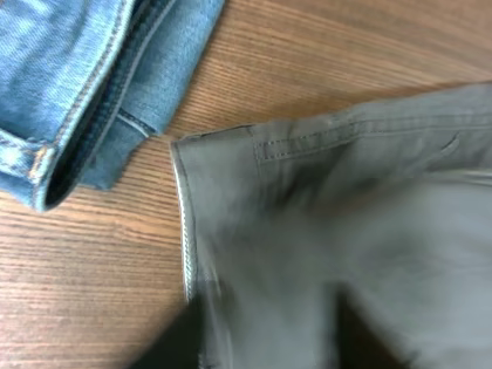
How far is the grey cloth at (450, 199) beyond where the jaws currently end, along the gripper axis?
5.4 inches.
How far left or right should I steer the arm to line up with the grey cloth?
4.5 inches to the right.
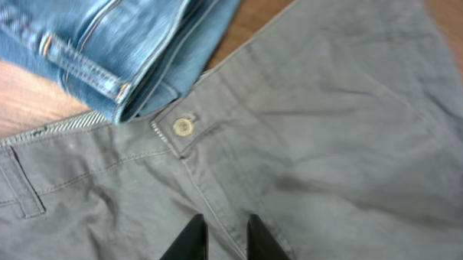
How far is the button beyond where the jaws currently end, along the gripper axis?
5.0 inches.
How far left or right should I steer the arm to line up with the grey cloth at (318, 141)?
3.7 inches to the right.
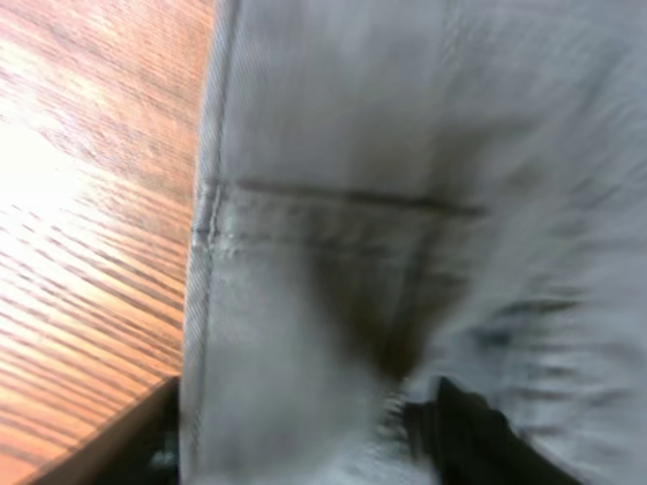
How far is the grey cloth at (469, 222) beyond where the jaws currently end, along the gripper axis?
2.2 inches.
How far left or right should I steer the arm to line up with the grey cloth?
2.0 inches to the right.
